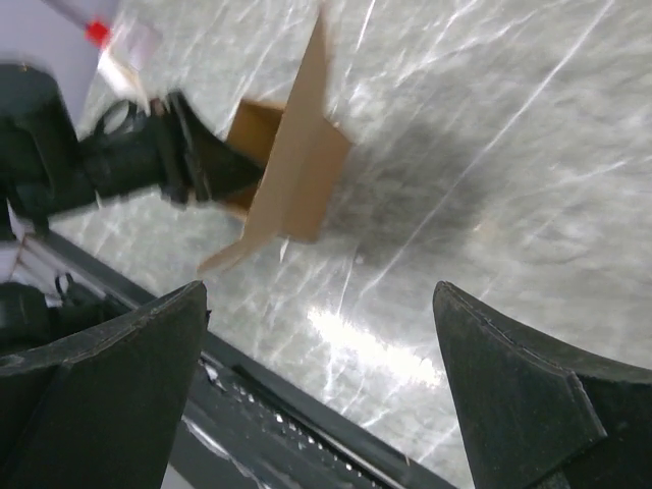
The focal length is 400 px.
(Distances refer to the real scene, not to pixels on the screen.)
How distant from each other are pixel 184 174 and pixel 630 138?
0.336 metres

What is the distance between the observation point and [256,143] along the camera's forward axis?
1.217ft

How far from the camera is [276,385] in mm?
392

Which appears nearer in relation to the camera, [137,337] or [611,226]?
[137,337]

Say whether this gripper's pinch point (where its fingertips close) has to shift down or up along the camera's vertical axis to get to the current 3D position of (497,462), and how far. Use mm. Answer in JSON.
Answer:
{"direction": "down", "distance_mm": 33}

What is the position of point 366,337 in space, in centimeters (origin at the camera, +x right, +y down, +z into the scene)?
(2.9, 8.4, 35.2)

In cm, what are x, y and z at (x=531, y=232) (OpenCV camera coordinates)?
(14.9, -0.7, 30.0)

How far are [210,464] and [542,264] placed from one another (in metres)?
0.374

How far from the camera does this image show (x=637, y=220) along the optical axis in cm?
26.8

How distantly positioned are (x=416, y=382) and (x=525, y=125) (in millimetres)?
223

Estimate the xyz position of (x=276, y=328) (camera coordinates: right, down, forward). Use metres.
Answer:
(-0.057, 0.086, 0.402)

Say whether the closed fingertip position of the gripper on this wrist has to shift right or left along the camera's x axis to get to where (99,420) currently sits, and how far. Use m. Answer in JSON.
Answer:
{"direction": "left", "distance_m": 0.043}

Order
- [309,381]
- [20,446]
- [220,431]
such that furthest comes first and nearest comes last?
[220,431] > [309,381] > [20,446]

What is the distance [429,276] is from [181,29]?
0.502 m

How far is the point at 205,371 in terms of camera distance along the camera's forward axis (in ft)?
1.438

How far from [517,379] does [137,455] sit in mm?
91

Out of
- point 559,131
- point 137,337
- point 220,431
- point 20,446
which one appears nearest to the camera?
point 20,446

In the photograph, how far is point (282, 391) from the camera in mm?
387

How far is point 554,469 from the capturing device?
0.230 feet

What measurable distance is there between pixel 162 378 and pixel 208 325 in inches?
13.97

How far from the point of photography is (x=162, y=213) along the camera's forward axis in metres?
0.522

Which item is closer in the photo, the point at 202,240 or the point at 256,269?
the point at 256,269

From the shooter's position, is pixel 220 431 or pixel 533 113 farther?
pixel 220 431

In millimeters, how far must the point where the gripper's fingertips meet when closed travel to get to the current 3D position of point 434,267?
204

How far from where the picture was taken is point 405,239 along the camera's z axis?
1.144ft

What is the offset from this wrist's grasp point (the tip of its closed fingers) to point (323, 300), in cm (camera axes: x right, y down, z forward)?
(-0.4, 3.6, 23.1)

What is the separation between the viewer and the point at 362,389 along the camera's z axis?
347mm
